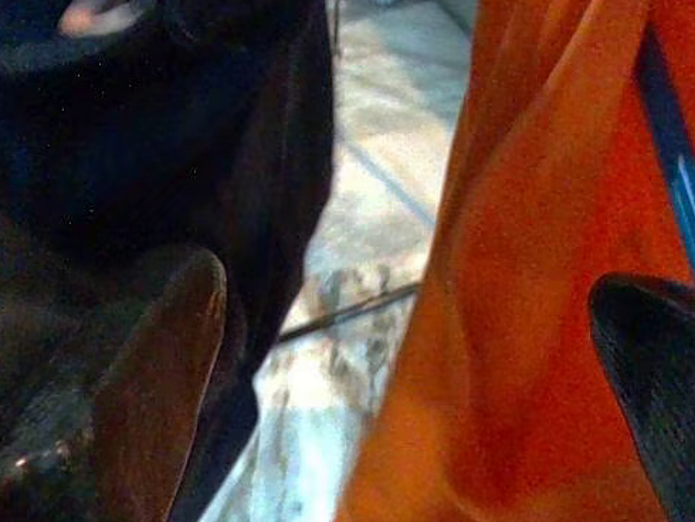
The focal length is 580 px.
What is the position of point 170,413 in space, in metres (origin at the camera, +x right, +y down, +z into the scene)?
(-0.023, 0.020, 0.077)

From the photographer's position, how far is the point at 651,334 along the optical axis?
81 mm

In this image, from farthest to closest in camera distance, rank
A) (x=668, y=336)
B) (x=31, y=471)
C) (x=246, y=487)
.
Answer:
(x=246, y=487), (x=668, y=336), (x=31, y=471)

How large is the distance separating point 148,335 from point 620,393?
0.074 meters

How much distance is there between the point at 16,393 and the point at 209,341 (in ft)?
0.114

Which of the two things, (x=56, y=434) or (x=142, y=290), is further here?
(x=142, y=290)

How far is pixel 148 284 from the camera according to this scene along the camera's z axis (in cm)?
8.1

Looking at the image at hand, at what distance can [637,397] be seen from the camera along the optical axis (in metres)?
0.087

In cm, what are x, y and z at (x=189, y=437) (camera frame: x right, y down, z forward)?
(-2.4, 2.6, 8.7)

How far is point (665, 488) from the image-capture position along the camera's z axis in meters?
0.077

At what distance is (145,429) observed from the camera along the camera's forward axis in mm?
69

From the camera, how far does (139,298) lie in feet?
0.253

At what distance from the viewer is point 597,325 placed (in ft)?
0.322

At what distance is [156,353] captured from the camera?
7.3 centimetres

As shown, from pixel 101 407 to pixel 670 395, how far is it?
0.234 feet

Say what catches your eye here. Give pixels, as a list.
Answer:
- black garment (99, 118)

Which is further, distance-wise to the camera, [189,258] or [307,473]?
[307,473]
